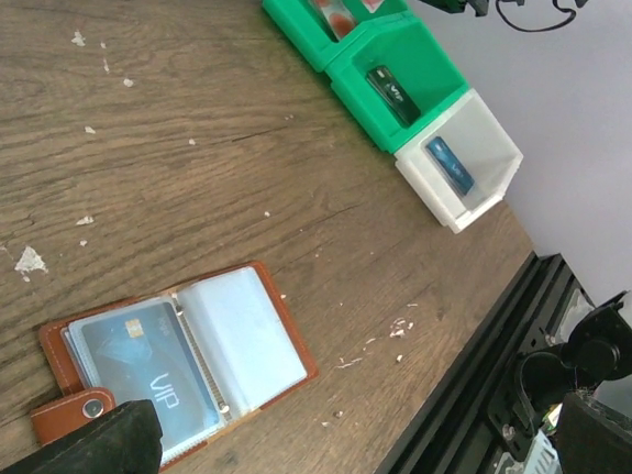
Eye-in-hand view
Question: If the robot turns its camera a little to the right, does the white bin at column 467, row 125 move toward the middle of the view?
A: yes
B: no
Answer: A

Question: Say someone nudges the blue credit card marked VIP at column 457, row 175 straight toward the middle of the picture. Would it slide right or left?
A: right
B: left
Answer: B

Question: Counting pixel columns from the left edge, does the blue credit card marked VIP come before the middle column?
A: no
B: yes
Answer: A

